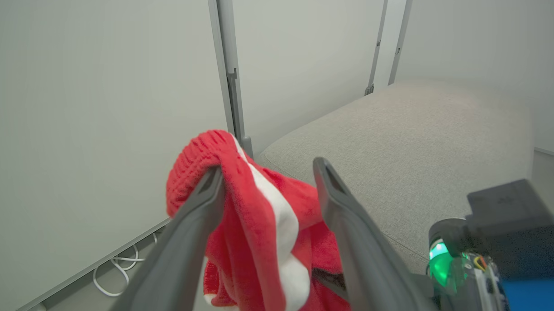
Depth-wise, of the surface at (x=459, y=129) and the surface at (x=490, y=19), the nearer is the surface at (x=459, y=129).
Depth-wise, of the surface at (x=162, y=44) and the surface at (x=250, y=59), the nearer is the surface at (x=162, y=44).
Depth-wise, of the surface at (x=51, y=227) and the surface at (x=311, y=81), the nearer is the surface at (x=51, y=227).
